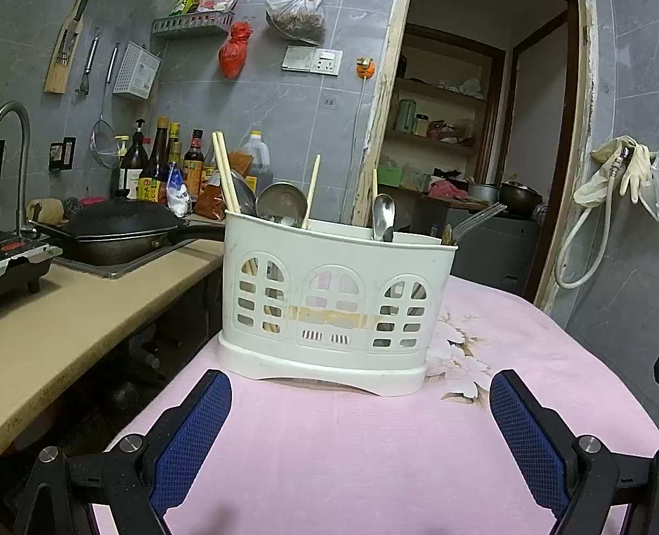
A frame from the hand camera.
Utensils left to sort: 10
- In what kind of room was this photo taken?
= A kitchen
- How far does the camera sit from the surface at (424,227), in m? Just the number.
= 1.564
- In three-dimensional space, how far apart are the white caddy @ (339,298) and the surface at (519,24), in m? Just the number.
= 2.347
- Which sits further from the lens, the surface at (264,27) or the white caddy @ (339,298)?
= surface at (264,27)
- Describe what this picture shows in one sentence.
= A two-fingered gripper faces a white plastic utensil holder with spoons and chopsticks on a pink cloth, with a kitchen counter, bottles and an open doorway behind it.
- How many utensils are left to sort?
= There are 10 utensils left to sort.
- From this vantage point, how far off is the surface at (421,152), in m? Just the number.
= 2.153
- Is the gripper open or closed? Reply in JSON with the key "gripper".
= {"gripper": "open"}
